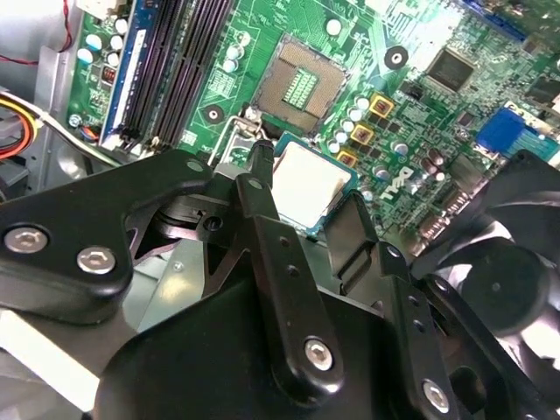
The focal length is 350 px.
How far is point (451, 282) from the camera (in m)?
0.171
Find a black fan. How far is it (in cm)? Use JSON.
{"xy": [512, 290], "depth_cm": 13.0}
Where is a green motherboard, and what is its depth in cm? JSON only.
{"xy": [420, 36], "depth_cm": 17.7}
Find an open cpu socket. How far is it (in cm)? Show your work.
Pixel: (302, 87)
Edge pixels: (281, 119), (318, 53)
Span in pixels = sqrt((318 - 281)^2 + (119 - 53)^2) = 76 px
Real span: about 4.1 cm
Distance = focal length * real span / span in pixels = 350 * 4.1 / 76 = 18.9 cm
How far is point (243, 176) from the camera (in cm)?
11.4
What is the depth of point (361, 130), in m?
0.197
